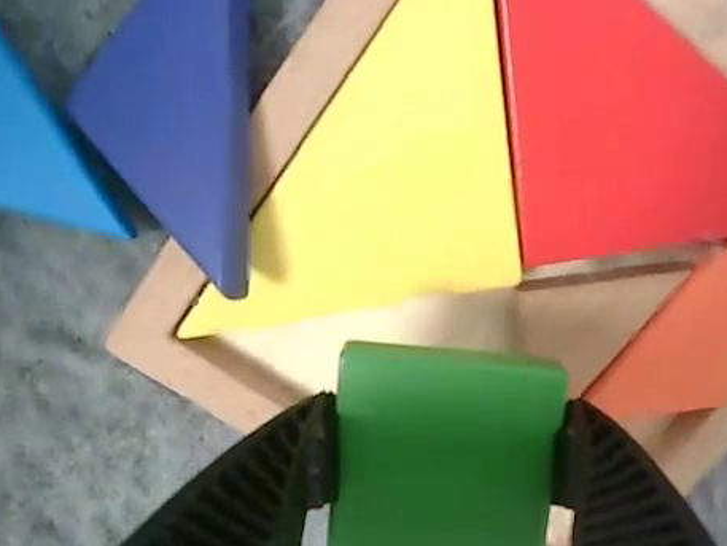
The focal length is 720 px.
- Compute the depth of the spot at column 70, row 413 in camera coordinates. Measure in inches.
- about 6.4 in
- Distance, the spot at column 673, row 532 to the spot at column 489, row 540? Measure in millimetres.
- about 39 mm
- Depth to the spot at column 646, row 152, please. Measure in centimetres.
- about 14.1 cm
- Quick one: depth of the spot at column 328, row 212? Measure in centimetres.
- about 14.4 cm
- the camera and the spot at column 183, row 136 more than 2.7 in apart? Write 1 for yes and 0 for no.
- 1
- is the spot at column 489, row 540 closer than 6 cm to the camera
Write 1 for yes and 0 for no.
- 0
